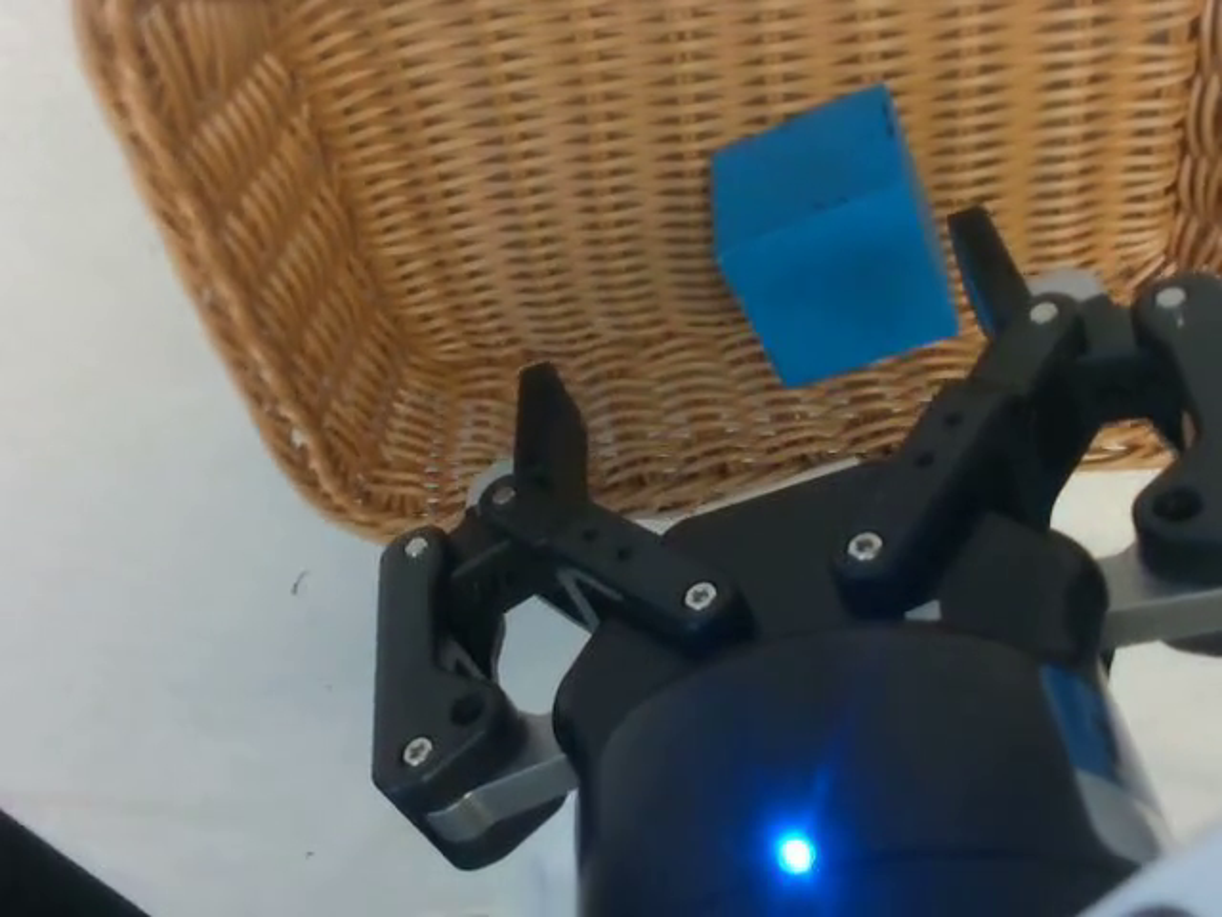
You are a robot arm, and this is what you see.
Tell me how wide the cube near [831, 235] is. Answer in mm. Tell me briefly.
Looks like 53 mm.
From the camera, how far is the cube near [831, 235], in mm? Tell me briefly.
288 mm or so.
